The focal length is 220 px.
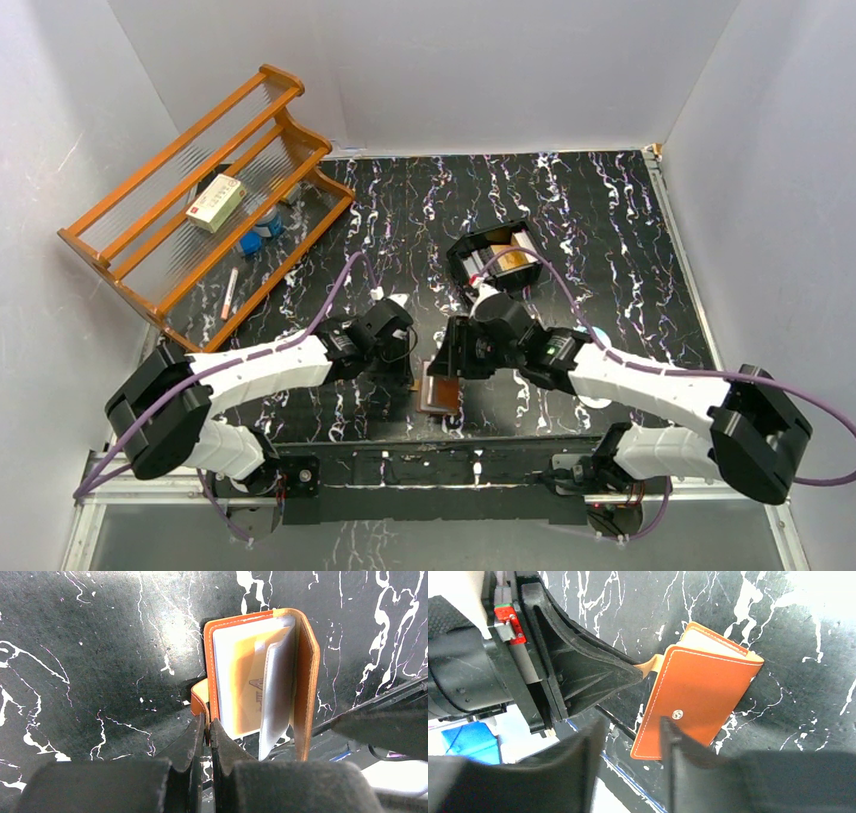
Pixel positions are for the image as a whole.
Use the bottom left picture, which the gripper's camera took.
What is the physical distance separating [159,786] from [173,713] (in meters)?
0.14

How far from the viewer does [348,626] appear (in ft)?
0.67

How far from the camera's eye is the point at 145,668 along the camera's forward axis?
149mm

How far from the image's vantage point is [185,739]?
0.10 metres

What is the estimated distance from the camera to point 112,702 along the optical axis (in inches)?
5.93

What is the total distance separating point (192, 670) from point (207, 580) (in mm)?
61

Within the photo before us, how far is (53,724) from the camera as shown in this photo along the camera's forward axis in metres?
0.14

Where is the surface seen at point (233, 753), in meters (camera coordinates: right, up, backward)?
(0.009, -0.023, -0.083)

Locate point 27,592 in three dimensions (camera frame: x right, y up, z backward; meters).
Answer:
(-0.093, 0.052, -0.110)

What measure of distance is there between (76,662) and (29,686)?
3.0 cm

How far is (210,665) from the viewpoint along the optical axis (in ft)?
0.52

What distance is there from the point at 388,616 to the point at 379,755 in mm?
239

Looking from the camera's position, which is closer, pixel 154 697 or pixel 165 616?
pixel 165 616

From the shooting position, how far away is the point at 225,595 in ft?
0.48

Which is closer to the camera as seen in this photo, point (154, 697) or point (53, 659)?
point (53, 659)

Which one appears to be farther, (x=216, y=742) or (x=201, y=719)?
(x=201, y=719)

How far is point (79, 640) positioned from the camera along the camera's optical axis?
12.7 centimetres
